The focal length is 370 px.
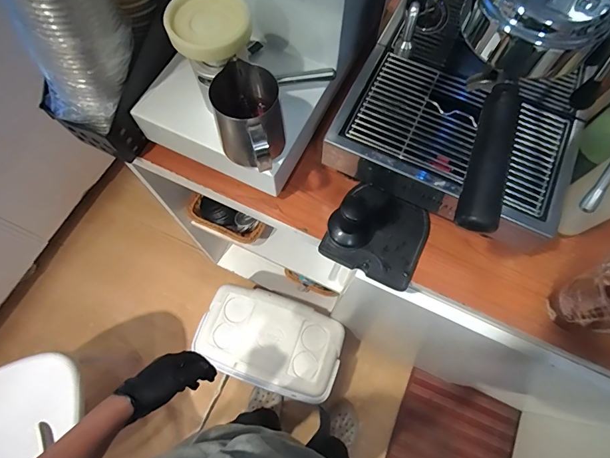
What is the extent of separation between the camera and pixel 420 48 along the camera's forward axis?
0.480 meters

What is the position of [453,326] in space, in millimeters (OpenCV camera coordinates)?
(516, 338, 1282)

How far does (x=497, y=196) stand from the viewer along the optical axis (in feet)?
0.942

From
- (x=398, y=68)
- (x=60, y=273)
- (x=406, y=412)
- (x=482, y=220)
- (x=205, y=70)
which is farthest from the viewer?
(x=60, y=273)

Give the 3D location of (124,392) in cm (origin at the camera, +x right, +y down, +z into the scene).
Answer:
(-24.6, 22.2, 51.6)

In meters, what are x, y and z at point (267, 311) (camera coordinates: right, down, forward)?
(-0.108, 0.235, 1.071)

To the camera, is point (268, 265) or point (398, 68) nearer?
point (398, 68)

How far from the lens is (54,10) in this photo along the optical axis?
356 millimetres

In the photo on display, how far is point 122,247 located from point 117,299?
0.197m

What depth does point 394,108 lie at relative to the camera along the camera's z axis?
0.454m

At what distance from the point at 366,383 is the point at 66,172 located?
1.280 m

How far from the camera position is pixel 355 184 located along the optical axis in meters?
0.541

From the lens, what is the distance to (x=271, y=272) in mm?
1299

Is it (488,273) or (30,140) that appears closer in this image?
(488,273)

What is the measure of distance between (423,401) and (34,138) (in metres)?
1.510

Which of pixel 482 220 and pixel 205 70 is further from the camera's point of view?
pixel 205 70

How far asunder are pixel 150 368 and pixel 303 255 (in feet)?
1.516

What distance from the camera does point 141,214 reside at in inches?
57.72

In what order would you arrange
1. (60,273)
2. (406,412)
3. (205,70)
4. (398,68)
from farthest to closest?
(60,273)
(406,412)
(398,68)
(205,70)

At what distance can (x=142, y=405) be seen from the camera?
0.515m

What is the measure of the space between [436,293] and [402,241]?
0.082 m

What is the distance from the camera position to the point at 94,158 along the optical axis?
4.521 ft

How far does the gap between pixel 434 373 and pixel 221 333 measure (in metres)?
0.751
